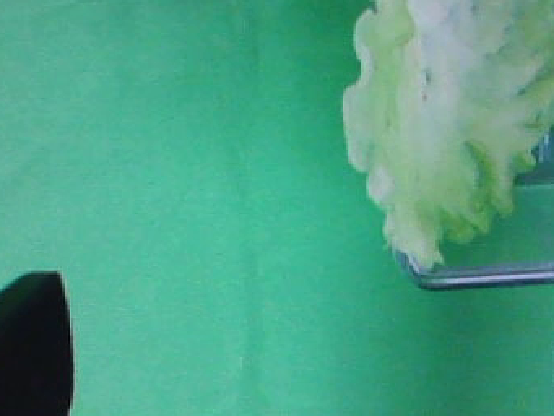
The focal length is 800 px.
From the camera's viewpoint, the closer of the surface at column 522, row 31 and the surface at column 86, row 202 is the surface at column 522, row 31.
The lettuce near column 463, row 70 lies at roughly 8.7 in from the camera.
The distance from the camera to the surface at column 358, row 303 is 10.7 in.
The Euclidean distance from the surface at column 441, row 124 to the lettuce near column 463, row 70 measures 0.7 in.
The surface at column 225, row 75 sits 9.7 in from the camera.
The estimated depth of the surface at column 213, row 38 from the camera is 9.5 in.
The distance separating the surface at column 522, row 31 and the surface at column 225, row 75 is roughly 3.6 in.
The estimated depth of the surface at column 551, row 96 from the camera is 9.1 in.
